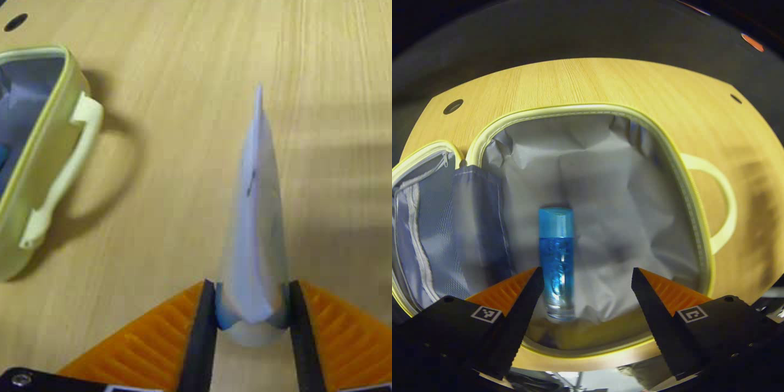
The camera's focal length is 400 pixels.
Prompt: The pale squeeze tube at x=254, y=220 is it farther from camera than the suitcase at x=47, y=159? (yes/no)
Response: no

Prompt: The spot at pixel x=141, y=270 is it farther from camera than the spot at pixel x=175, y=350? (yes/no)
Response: yes

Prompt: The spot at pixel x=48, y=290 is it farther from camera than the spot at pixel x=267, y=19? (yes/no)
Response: no

